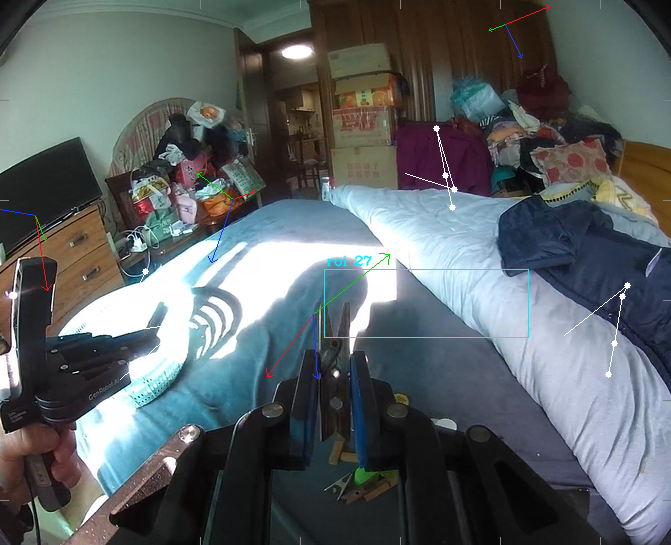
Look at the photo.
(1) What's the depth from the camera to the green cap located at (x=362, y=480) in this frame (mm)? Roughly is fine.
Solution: Roughly 250 millimetres.
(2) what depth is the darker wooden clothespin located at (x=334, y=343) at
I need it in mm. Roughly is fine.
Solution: Roughly 120 millimetres from the viewpoint.
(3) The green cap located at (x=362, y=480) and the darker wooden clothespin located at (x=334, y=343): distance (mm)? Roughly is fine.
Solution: About 249 millimetres apart.
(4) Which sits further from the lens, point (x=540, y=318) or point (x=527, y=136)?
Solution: Point (x=527, y=136) sits farther back.
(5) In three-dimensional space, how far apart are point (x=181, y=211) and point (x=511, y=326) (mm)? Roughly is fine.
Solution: Approximately 1876 millimetres.
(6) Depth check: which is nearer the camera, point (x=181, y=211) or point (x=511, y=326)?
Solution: Point (x=511, y=326), by the look of it.
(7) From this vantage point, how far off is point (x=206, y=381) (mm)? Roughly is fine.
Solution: Maybe 405 millimetres.
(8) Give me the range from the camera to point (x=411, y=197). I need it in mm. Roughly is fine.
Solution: I'd estimate 1079 millimetres.
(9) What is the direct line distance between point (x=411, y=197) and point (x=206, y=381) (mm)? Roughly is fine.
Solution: 998 millimetres or so.
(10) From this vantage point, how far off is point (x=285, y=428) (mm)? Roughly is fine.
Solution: It's 72 millimetres away.
